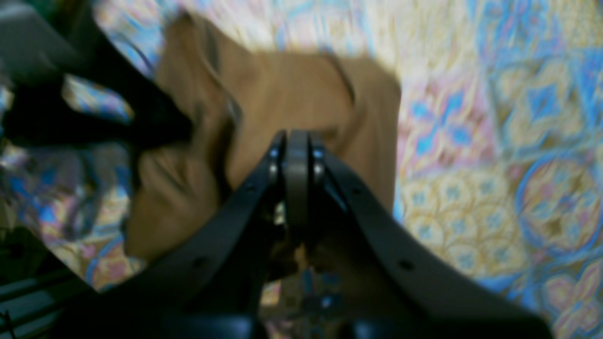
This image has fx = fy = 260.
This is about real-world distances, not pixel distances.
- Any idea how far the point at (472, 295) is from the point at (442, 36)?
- 25.5cm.
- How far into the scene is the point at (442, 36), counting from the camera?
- 23.4cm.
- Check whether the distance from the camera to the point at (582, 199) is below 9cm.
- Nope.
